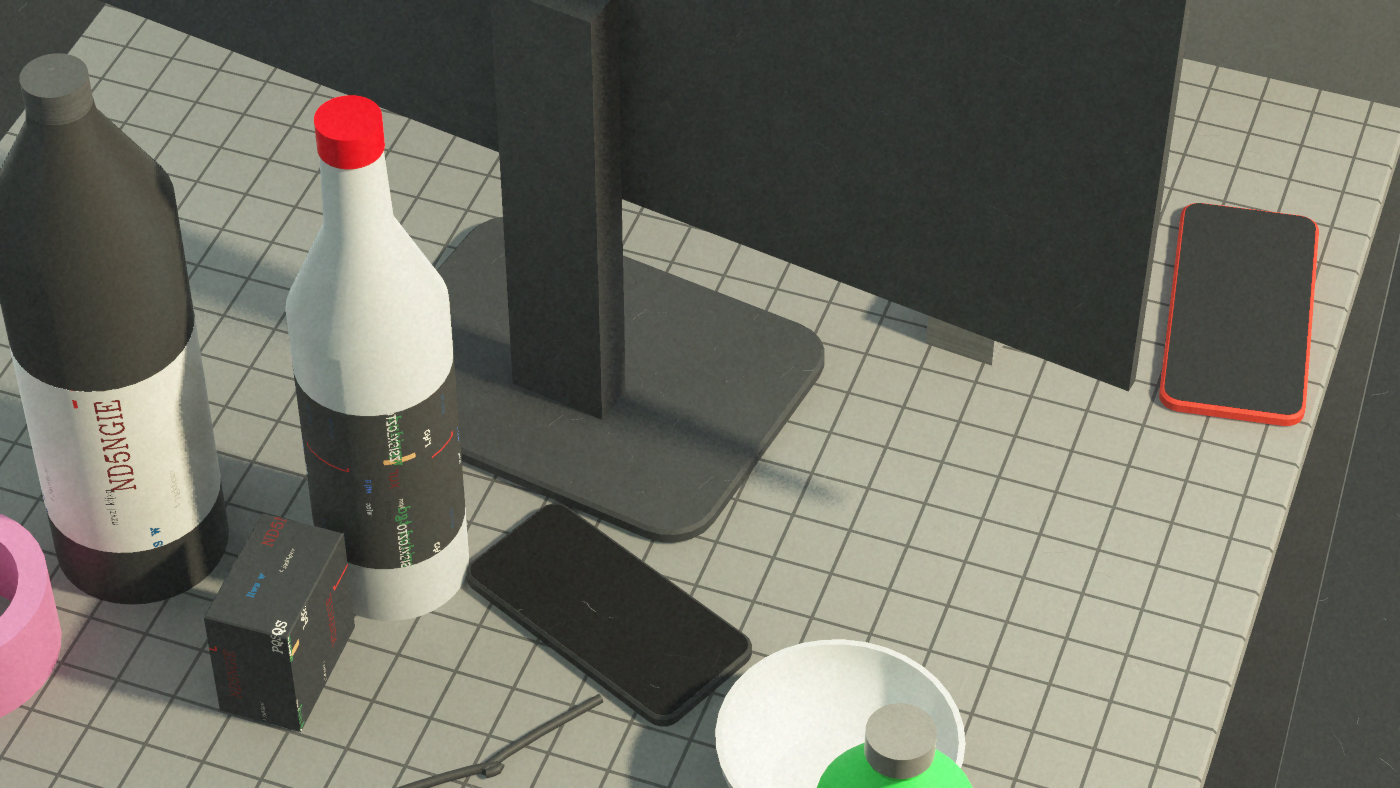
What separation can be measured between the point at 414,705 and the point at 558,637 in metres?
0.08

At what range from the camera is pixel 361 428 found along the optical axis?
147.0 centimetres

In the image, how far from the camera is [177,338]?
147.7cm

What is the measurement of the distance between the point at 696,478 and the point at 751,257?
0.583ft

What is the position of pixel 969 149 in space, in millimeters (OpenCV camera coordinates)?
(122, -111, 1429)

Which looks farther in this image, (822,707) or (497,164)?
(497,164)

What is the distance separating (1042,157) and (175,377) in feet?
1.38

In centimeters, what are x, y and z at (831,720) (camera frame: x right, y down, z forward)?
(6.4, 15.8, 152.0)

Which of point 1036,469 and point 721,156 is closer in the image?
point 721,156

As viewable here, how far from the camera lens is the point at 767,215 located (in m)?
1.53

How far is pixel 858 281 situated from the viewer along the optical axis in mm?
1524

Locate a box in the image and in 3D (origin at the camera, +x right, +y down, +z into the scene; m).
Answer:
(280, 622), at (-0.197, 0.107, 1.478)

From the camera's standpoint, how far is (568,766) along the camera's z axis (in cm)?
151.1

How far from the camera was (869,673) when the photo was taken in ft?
4.97

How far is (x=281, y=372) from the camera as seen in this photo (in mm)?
1691

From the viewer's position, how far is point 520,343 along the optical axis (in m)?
1.65

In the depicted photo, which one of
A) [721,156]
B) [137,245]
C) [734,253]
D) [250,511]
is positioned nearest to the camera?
[137,245]

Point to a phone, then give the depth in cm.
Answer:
(609, 614), 156.5 cm

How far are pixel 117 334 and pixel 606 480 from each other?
0.29 meters
